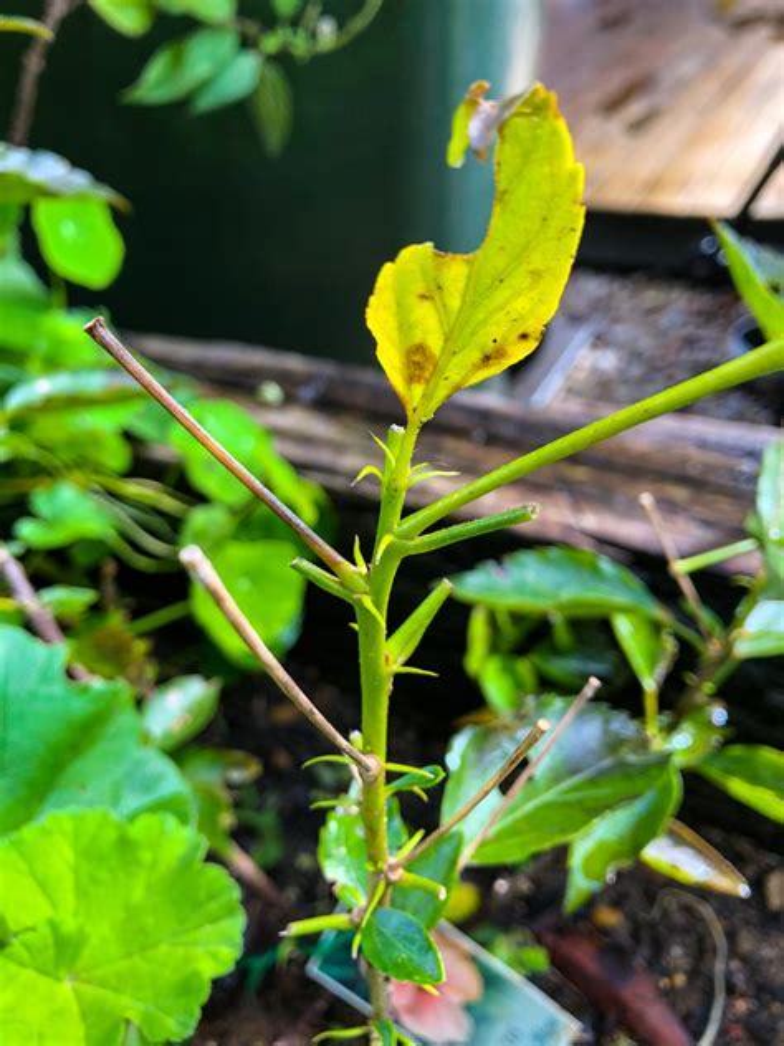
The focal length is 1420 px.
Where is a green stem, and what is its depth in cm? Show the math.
Position in the image: (382, 664)
Opposite edges: (372, 1012), (392, 426)
Size in pixels = √((392 - 372)² + (1012 - 426)²) = 586 px
True size ≈ 14.4 cm
Distance = focal length × true size / size in pixels = 1420 × 14.4 / 586 = 34.9 cm
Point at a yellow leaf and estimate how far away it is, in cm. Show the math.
Position in the image: (490, 283)
Opposite edges: (404, 406), (566, 128)
Size in pixels = √((566 - 404)² + (406 - 128)²) = 322 px
True size ≈ 7.0 cm
Distance = focal length × true size / size in pixels = 1420 × 7.0 / 322 = 30.9 cm
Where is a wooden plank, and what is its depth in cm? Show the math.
Position in the image: (490, 439)
Opposite edges: (133, 340), (748, 503)
Size in pixels = √((748 - 133)² + (503 - 340)²) = 636 px
True size ≈ 30.7 cm
Distance = focal length × true size / size in pixels = 1420 × 30.7 / 636 = 68.5 cm
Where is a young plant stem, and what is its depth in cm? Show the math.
Position in the image: (224, 455)
Opposite edges: (88, 323), (359, 588)
Size in pixels = √((359 - 88)² + (588 - 323)²) = 379 px
True size ≈ 8.3 cm
Distance = focal length × true size / size in pixels = 1420 × 8.3 / 379 = 31.1 cm
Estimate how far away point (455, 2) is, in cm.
74.1
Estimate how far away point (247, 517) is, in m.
0.694
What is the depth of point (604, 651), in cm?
61.7
